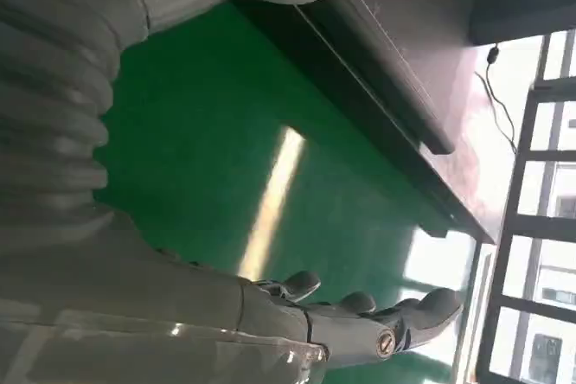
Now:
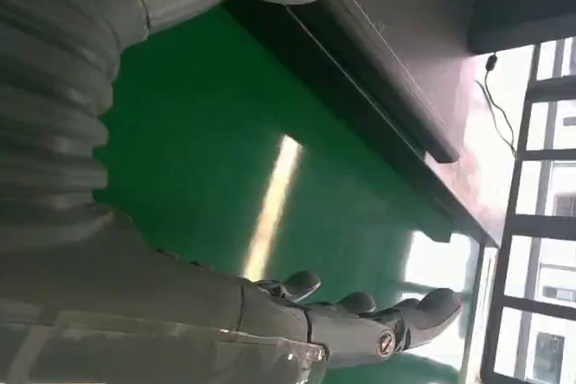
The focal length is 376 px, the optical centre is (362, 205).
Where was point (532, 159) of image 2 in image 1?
[535, 159]
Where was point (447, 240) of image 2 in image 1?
[443, 236]
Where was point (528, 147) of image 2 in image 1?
[532, 147]
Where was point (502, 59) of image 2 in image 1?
[505, 53]
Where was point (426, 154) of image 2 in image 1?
[423, 146]
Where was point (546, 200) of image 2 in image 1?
[548, 201]
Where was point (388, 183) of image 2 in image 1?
[384, 175]
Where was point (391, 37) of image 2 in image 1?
[387, 23]
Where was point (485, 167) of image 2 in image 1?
[484, 163]
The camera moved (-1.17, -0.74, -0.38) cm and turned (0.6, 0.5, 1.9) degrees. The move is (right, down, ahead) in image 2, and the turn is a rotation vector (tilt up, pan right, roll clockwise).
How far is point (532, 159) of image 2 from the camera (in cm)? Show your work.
Same point in image 1: (535, 159)
Lens distortion: small
With the camera's turn undone = (535, 159) rotated by (-0.6, -0.5, -1.9) degrees = (529, 158)
Parallax in x = 529 - 532 = -3 px, too small to triangulate
Depth by eye ~ 275.7 cm
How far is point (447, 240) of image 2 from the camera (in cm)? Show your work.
Same point in image 1: (443, 236)
Lens distortion: small
With the camera's turn undone = (443, 236) rotated by (-0.6, -0.5, -1.9) degrees = (441, 237)
Parallax in x = 441 - 447 = -6 px, too small to triangulate
Depth by eye ~ 71.6 cm
